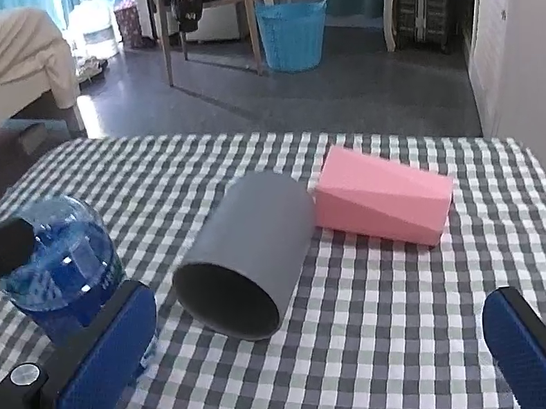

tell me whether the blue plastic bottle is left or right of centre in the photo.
Left.
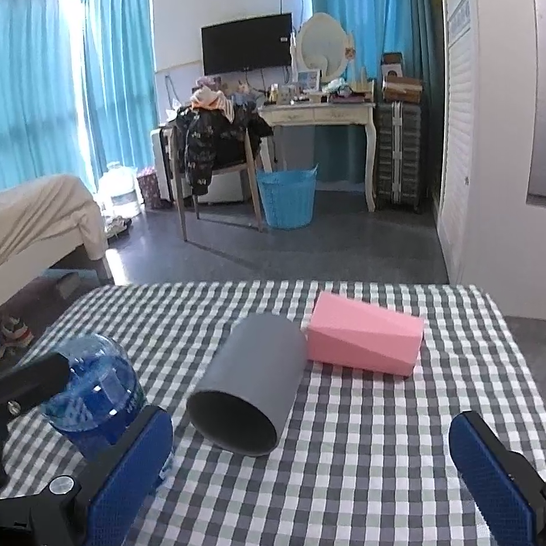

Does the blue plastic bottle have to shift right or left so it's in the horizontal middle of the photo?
Right.
